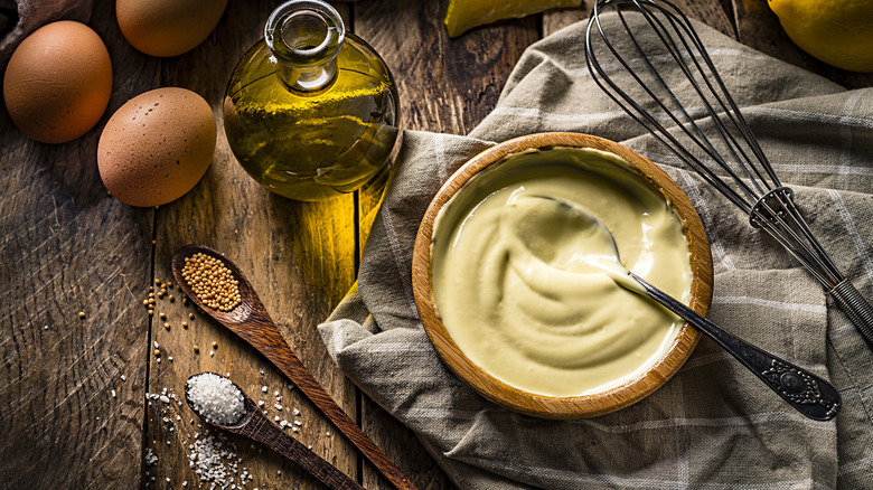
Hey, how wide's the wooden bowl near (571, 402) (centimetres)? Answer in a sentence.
The breadth of the wooden bowl near (571, 402) is about 11.8 cm.
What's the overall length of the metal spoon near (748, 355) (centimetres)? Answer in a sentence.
At its longest, the metal spoon near (748, 355) measures roughly 14.6 cm.
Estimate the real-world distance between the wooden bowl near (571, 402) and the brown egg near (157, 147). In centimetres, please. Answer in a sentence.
The wooden bowl near (571, 402) and the brown egg near (157, 147) sit about 20.8 cm from each other.
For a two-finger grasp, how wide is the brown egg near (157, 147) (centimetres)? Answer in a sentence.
The brown egg near (157, 147) measures 4.8 cm across.
